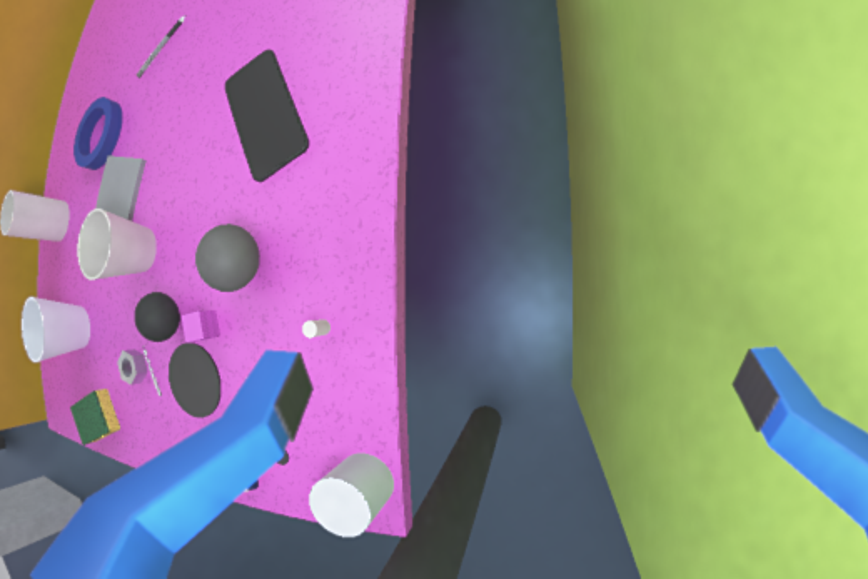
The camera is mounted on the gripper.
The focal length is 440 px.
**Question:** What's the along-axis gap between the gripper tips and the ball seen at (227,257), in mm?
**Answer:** 243 millimetres

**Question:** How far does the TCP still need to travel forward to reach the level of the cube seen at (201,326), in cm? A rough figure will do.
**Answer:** 24 centimetres

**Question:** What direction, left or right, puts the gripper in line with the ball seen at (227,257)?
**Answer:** left

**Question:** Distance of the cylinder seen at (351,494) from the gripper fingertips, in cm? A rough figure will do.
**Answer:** 31 centimetres

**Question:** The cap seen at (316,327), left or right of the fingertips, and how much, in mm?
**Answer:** 159 millimetres left

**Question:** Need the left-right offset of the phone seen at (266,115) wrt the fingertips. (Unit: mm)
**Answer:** 243 millimetres left

